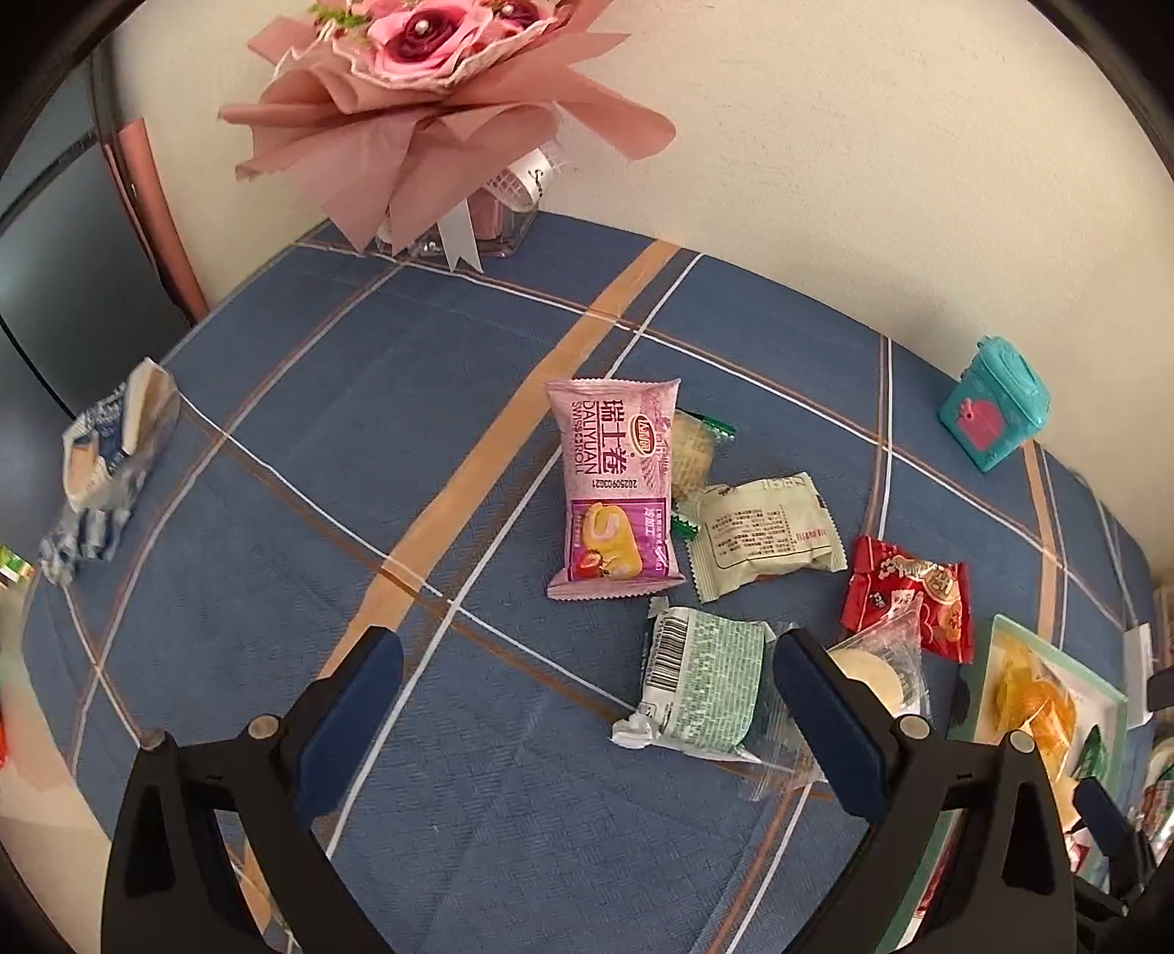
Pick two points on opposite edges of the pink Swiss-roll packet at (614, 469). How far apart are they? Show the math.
Physical span ≈ 10.1 cm
Edges: (614, 380), (615, 597)
Span in the image = √((615 - 614)² + (597 - 380)²) = 217 px
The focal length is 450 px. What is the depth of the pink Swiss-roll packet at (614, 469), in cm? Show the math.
Distance from the camera = focal length × physical span / span in the image = 450 × 10.1 / 217 = 20.9 cm
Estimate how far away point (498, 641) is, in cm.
20.2
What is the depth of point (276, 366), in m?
0.28
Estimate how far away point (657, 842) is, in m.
0.16
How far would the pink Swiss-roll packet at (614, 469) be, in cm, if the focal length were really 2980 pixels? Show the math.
Distance from the camera = focal length × physical span / span in the image = 2980 × 10.1 / 217 = 138.7 cm
